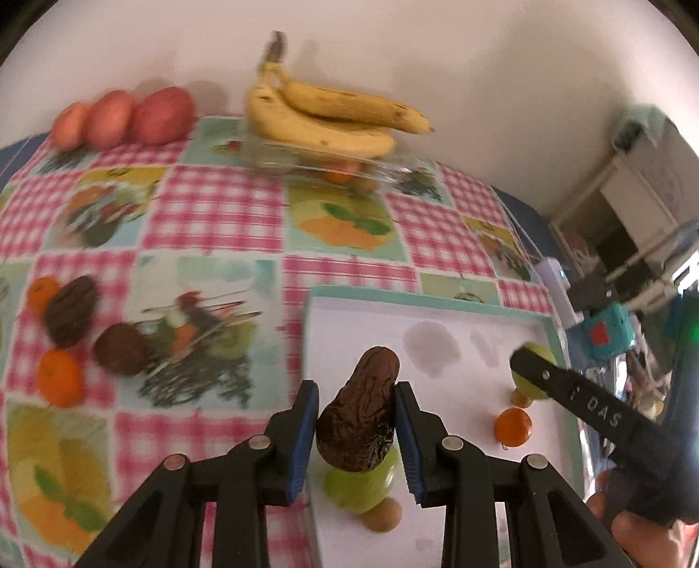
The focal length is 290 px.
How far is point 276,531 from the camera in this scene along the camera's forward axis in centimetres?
12.3

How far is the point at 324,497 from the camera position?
0.144 m

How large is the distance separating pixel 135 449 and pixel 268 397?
100mm

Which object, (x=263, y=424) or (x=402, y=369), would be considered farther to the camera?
(x=402, y=369)

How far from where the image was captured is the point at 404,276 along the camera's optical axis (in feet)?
0.861

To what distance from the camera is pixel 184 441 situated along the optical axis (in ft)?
0.447

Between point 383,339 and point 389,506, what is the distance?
125 millimetres

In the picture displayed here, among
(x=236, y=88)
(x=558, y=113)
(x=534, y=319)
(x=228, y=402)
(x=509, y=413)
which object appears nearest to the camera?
(x=228, y=402)

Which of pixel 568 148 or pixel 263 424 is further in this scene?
pixel 568 148

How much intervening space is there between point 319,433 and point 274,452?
0.116 feet

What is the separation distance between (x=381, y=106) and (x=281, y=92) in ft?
0.349

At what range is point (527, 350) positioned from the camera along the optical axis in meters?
0.169

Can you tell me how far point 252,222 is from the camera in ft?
0.779

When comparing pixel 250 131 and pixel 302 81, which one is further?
pixel 302 81

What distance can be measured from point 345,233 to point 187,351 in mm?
170

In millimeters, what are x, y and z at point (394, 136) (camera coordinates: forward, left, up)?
(308, -52, 177)

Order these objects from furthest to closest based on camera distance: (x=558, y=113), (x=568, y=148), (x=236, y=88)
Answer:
(x=568, y=148) → (x=558, y=113) → (x=236, y=88)

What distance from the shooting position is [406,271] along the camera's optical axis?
0.266m

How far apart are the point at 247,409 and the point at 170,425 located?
0.175 feet

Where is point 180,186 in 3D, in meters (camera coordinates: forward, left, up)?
(0.235, 0.164, 0.099)

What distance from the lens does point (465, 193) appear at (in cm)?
42.5

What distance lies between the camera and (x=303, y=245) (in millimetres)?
241

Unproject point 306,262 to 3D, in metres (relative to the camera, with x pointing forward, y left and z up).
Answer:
(0.233, 0.035, 0.017)
